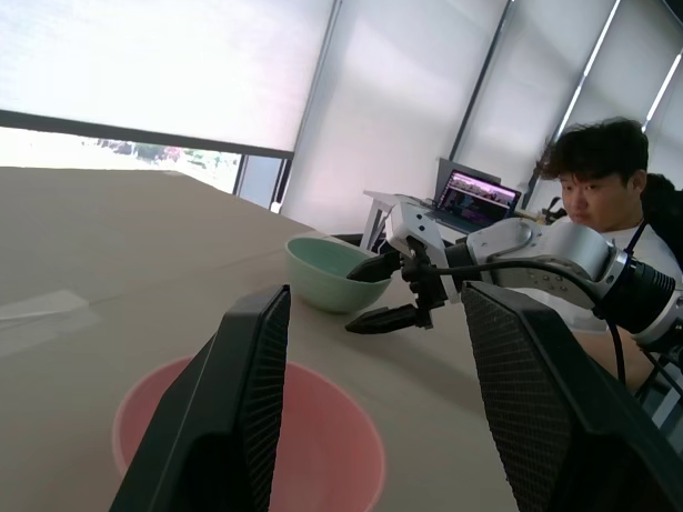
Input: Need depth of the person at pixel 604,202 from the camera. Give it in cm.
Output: 89.5 cm
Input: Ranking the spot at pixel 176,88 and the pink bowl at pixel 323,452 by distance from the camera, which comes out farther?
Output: The spot at pixel 176,88
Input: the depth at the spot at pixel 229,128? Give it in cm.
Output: 120.3 cm
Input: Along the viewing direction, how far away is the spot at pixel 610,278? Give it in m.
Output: 0.374 m
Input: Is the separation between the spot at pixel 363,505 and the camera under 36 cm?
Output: Yep
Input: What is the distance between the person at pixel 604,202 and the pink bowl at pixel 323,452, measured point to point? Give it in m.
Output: 0.866 m
